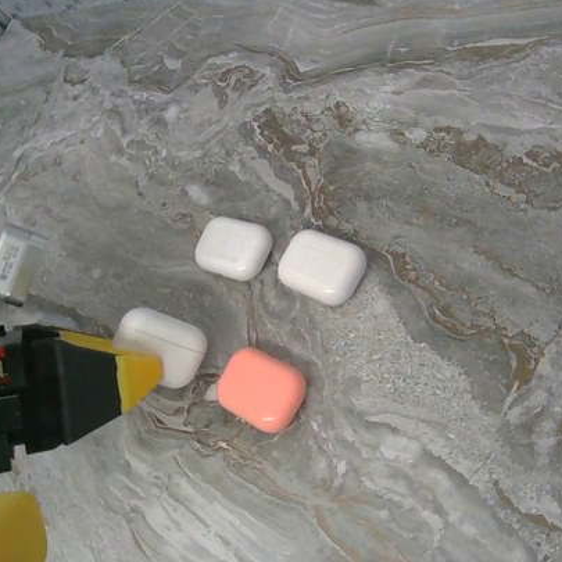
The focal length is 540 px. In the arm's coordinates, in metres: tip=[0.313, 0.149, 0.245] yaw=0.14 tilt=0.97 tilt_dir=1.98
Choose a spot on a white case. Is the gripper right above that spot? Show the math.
White case: at (145, 330)
Where the gripper would land: (471, 553)
Offset right in the picture ≈ -0.185 m
Offset up in the picture ≈ 0.138 m
Picture right, in the arm's axes = (cos(yaw), sin(yaw)) = (cos(0.14), sin(0.14)) = (0.990, 0.140)
Picture up, in the arm's axes = (-sin(yaw), cos(yaw)) = (-0.140, 0.990)
Move = offset right * picture right + offset up * picture up = -0.185 * (0.990, 0.140) + 0.138 * (-0.140, 0.990) = (-0.202, 0.111) m
New position = tip + move = (0.313, 0.149) + (-0.202, 0.111) = (0.111, 0.260) m
Distance to move = sqrt((-0.202)^2 + 0.111^2) = 0.230 m
Lined up (within 0.02 m)? 0.230 >= 0.02, so no
